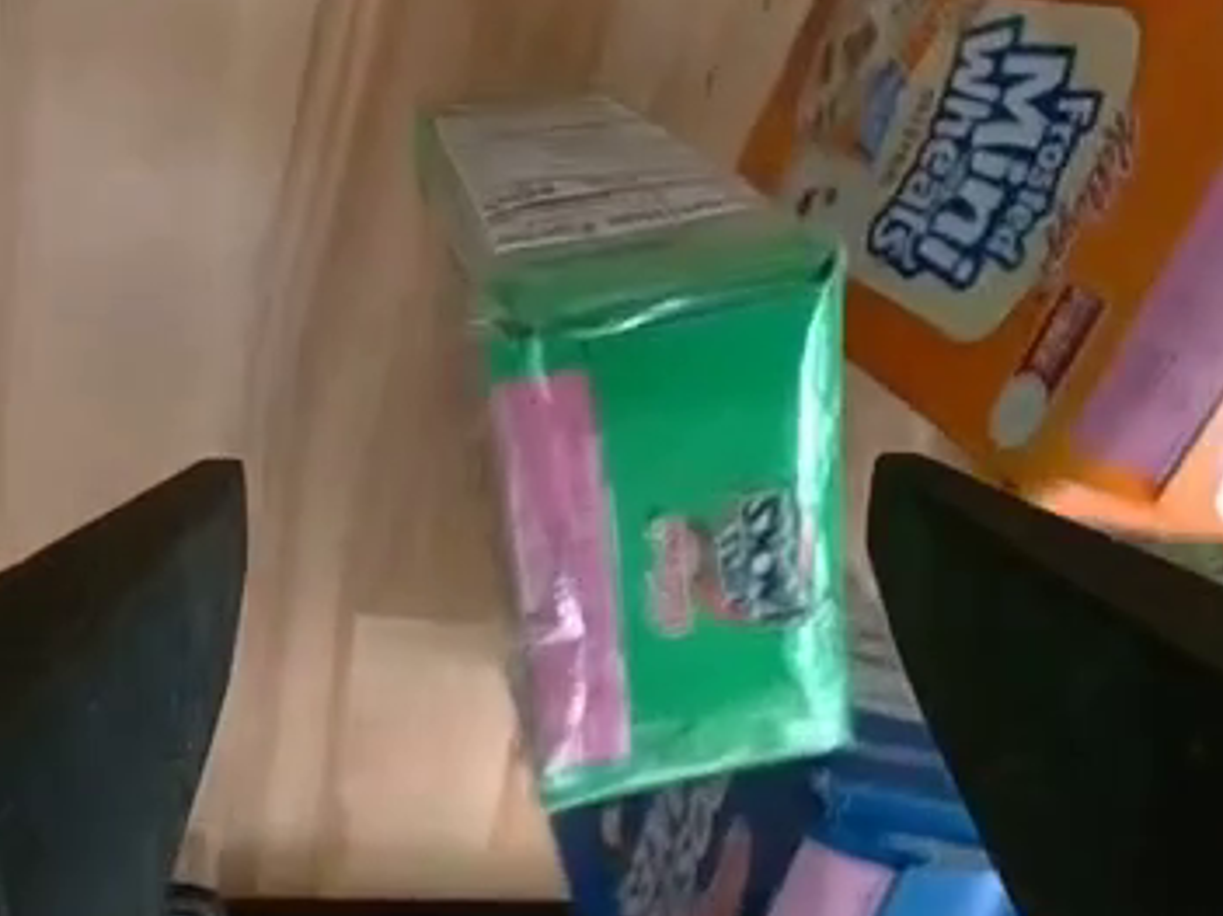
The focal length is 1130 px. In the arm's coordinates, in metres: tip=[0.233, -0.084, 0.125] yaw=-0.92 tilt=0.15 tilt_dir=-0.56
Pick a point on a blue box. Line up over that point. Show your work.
Blue box: at (792, 879)
Spot straight below the gripper: (548, 446)
Offset right in the picture ~ 0.038 m
Offset up in the picture ~ -0.072 m
Picture right, in the arm's axes = (cos(yaw), sin(yaw)) = (cos(-0.92), sin(-0.92)) = (0.606, -0.796)
Picture up, in the arm's axes = (-sin(yaw), cos(yaw)) = (0.796, 0.606)
Move = offset right * picture right + offset up * picture up = 0.038 * (0.606, -0.796) + (-0.072) * (0.796, 0.606) = (-0.034, -0.074) m
Target = tip + move = (0.233, -0.084) + (-0.034, -0.074) = (0.199, -0.158) m
Length of the move = sqrt((-0.034)**2 + (-0.074)**2) = 0.081 m
Lined up already (within 0.02 m)? 0.081 >= 0.02, so no
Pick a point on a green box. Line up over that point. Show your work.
Green box: at (670, 482)
Spot straight below the gripper: (548, 446)
Offset right in the picture ~ 0.013 m
Offset up in the picture ~ -0.005 m
Picture right, in the arm's axes = (cos(yaw), sin(yaw)) = (cos(-0.92), sin(-0.92)) = (0.606, -0.796)
Picture up, in the arm's axes = (-sin(yaw), cos(yaw)) = (0.796, 0.606)
Move = offset right * picture right + offset up * picture up = 0.013 * (0.606, -0.796) + (-0.005) * (0.796, 0.606) = (0.004, -0.013) m
Target = tip + move = (0.233, -0.084) + (0.004, -0.013) = (0.237, -0.097) m
Length of the move = sqrt(0.004**2 + (-0.013)**2) = 0.014 m
Lined up already (within 0.02 m)? 0.014 < 0.02, so yes
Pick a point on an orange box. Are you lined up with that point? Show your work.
Orange box: at (1172, 203)
Spot straight below the gripper: (548, 446)
Offset right in the picture ~ 0.079 m
Offset up in the picture ~ 0.021 m
Picture right, in the arm's axes = (cos(yaw), sin(yaw)) = (cos(-0.92), sin(-0.92)) = (0.606, -0.796)
Picture up, in the arm's axes = (-sin(yaw), cos(yaw)) = (0.796, 0.606)
Move = offset right * picture right + offset up * picture up = 0.079 * (0.606, -0.796) + 0.021 * (0.796, 0.606) = (0.065, -0.050) m
Target = tip + move = (0.233, -0.084) + (0.065, -0.050) = (0.298, -0.134) m
Length of the move = sqrt(0.065**2 + (-0.050)**2) = 0.082 m
Lined up (within 0.02 m)? 0.082 >= 0.02, so no
